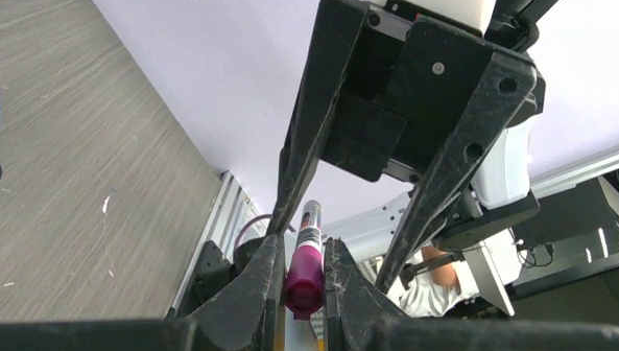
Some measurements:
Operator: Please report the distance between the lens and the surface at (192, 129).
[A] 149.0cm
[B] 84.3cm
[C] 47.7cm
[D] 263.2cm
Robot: B
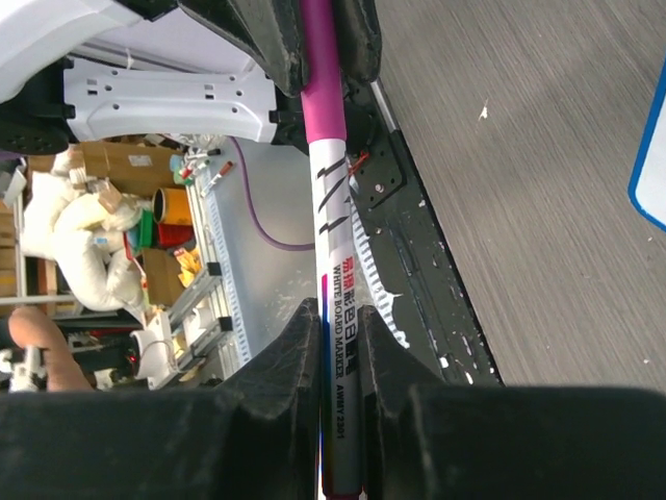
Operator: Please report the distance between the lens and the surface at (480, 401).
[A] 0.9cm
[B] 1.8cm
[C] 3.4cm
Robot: C
